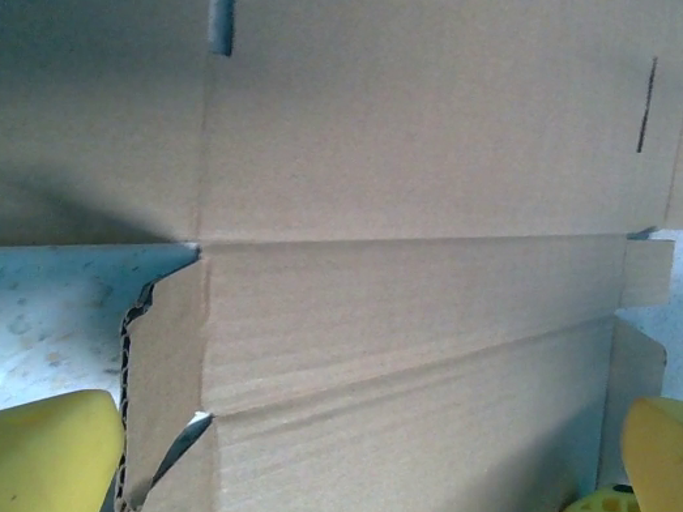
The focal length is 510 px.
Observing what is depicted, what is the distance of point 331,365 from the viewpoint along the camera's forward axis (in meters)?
0.175

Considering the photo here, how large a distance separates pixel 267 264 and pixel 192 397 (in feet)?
0.138

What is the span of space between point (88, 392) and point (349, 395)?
0.107 m

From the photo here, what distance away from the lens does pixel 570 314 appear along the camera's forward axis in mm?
279

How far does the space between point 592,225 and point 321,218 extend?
191 mm

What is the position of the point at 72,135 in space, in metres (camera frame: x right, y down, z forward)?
(-0.062, -0.028, 0.118)

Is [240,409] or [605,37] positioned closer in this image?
[240,409]

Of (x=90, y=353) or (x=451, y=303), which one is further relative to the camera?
(x=451, y=303)

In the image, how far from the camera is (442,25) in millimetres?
187

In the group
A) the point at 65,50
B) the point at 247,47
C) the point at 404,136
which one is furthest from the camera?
the point at 404,136

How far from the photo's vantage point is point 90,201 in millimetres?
123

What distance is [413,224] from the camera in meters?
0.192

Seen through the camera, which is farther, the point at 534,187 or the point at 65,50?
the point at 534,187

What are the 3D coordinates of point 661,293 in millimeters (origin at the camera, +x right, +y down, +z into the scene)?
(236, 28, 365)

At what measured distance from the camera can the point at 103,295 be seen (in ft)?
0.418

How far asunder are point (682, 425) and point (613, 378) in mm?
287

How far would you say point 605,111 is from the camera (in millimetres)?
276

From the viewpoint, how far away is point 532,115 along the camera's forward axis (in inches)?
9.13

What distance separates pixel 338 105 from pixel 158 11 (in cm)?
6.0

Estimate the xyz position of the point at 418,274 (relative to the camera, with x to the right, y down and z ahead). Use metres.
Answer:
(0.030, 0.007, 0.197)

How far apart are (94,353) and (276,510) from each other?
8.2 cm

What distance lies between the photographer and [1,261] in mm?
113

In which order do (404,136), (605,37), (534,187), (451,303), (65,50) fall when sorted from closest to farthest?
(65,50) → (404,136) → (451,303) → (534,187) → (605,37)
